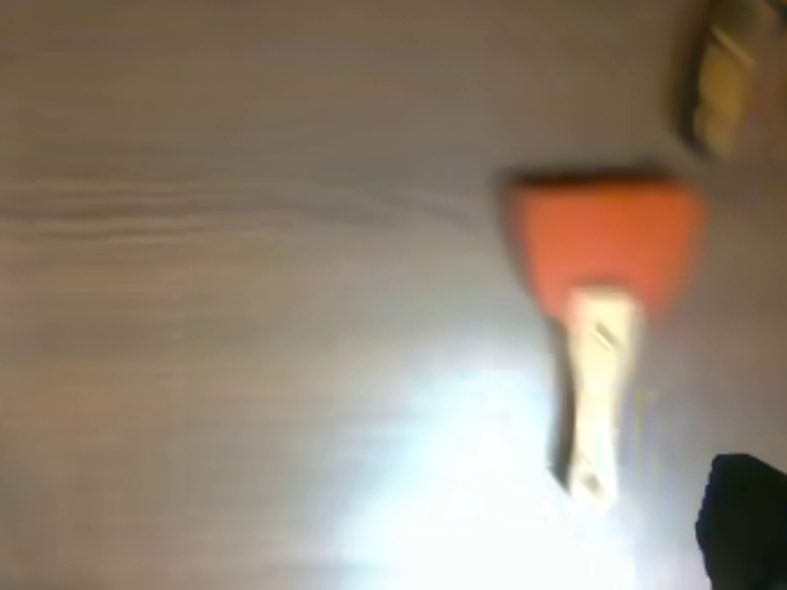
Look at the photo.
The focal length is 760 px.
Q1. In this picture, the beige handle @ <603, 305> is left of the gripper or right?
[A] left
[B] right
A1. [B]

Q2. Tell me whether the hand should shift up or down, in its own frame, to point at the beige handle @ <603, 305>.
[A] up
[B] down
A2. [B]

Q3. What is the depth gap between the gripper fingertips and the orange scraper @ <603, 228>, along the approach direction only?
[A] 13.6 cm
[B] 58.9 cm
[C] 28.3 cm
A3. [C]

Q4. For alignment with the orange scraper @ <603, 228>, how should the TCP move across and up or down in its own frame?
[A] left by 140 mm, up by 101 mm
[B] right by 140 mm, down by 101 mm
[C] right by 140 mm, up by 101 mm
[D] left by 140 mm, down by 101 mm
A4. [B]

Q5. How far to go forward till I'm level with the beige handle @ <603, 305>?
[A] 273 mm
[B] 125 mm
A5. [A]

